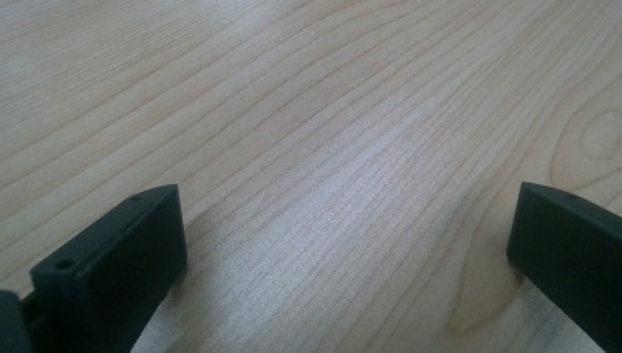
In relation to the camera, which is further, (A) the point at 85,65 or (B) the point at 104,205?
(A) the point at 85,65

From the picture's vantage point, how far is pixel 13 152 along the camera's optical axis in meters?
0.112

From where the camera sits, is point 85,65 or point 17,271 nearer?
point 17,271

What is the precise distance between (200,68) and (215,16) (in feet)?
0.097

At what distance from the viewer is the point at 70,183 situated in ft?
0.350

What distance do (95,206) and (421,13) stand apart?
143 mm

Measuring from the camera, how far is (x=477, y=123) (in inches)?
4.59

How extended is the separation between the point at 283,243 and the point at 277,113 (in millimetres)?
47

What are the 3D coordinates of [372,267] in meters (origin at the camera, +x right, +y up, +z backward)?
(0.017, -0.026, -0.095)

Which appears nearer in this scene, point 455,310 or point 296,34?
point 455,310

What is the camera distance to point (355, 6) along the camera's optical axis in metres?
0.143

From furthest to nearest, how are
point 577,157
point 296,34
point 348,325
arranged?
1. point 296,34
2. point 577,157
3. point 348,325

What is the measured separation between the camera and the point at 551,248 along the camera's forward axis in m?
0.073

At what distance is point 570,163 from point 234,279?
113 mm

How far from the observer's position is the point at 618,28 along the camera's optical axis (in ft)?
0.450

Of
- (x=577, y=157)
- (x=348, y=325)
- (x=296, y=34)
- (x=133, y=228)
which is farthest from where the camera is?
(x=296, y=34)

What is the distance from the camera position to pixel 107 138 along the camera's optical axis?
0.114m

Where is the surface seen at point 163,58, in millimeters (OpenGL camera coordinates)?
(-58, 46, -131)

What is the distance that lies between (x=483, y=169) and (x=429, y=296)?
0.046m

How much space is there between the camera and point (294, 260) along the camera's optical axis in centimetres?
9.6

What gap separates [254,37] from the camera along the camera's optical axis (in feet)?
0.444

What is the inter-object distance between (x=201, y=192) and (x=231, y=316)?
0.038 meters

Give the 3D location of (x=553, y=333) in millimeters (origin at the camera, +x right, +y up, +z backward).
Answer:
(63, -41, -87)
